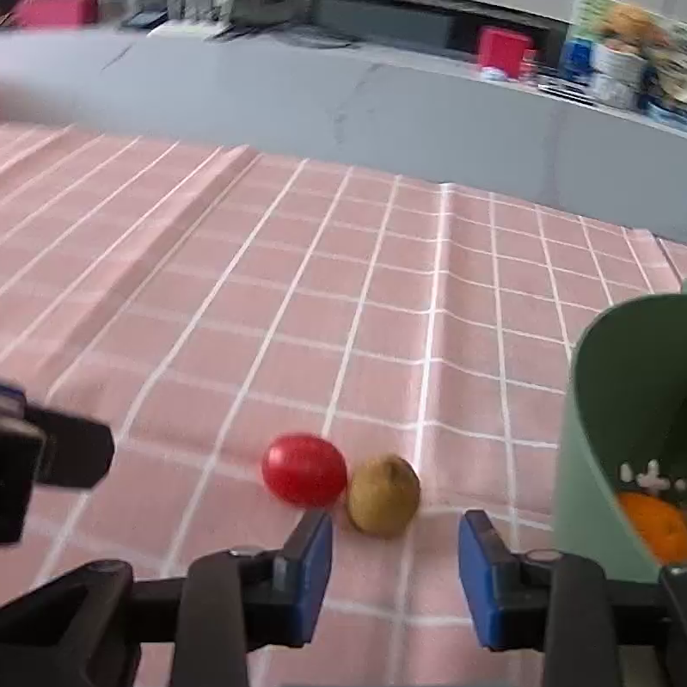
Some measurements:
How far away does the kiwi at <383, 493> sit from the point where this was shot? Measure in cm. 20.7
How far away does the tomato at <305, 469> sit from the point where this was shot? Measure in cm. 21.4
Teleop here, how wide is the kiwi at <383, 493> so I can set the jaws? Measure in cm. 2.5
